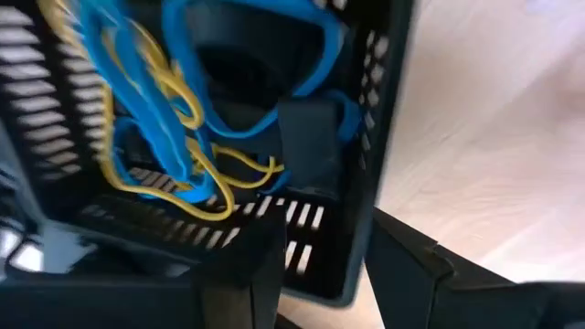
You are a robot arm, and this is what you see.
* **the surface at x=42, y=104 distance from lens (mm):** 130
* **the surface at x=418, y=75 camera depth (mm):** 119
* **the surface at x=153, y=219 distance from lens (mm):** 143
* **the surface at x=134, y=242 distance from viewpoint (mm):** 133
* **front-most of the surface at x=553, y=299, the surface at x=348, y=16:** surface at x=553, y=299
* **lens-to-surface at x=47, y=217 distance (mm):** 140
